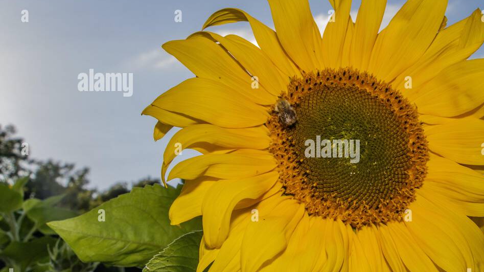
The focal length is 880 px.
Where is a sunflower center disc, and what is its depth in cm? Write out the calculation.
Location: (349, 147)
Edges: (290, 82), (405, 209)
Span in pixels = √((405 - 290)² + (209 - 82)²) = 171 px
True span ≈ 9.5 cm
Depth = focal length × true span / span in pixels = 880 × 9.5 / 171 = 48.9 cm
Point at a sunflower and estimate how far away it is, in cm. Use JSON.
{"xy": [339, 197], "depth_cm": 47.7}
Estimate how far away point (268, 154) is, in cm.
46.8
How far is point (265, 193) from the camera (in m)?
0.46
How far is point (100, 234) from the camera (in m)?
0.49
